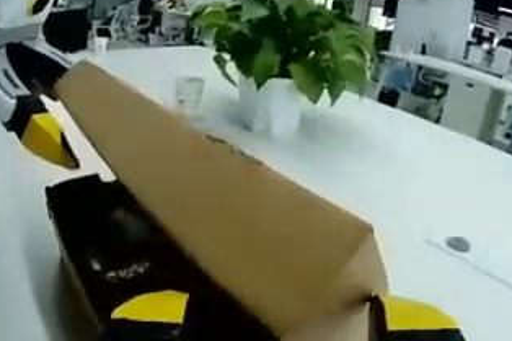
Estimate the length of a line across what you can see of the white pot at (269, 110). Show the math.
Physical span ~ 13.7 cm
Opposite edges: (241, 106), (304, 108)
Apparent span = sqrt((304 - 241)**2 + (108 - 106)**2) = 63 px
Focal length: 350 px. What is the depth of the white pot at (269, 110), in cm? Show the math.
Depth = focal length * physical span / apparent span = 350 * 13.7 / 63 = 76.1 cm
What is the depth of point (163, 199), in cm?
13.5
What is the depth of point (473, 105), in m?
2.758
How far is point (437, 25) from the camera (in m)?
4.697
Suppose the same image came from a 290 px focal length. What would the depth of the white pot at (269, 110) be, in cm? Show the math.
Depth = focal length * physical span / apparent span = 290 * 13.7 / 63 = 63.1 cm
